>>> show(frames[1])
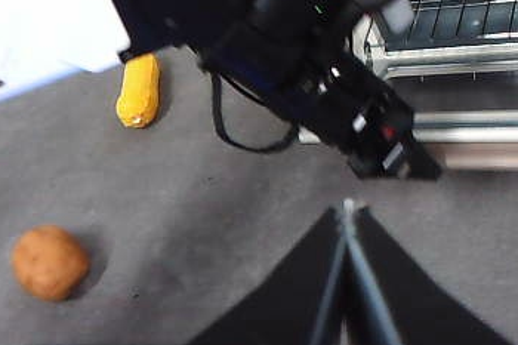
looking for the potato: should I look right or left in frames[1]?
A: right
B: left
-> B
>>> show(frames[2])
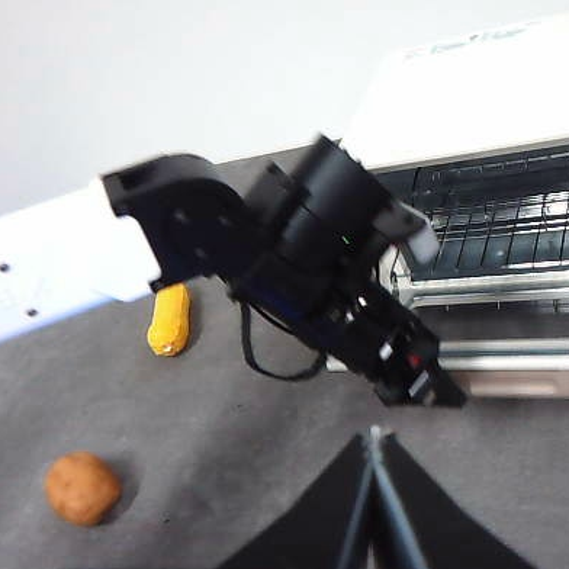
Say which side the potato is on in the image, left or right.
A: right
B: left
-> B
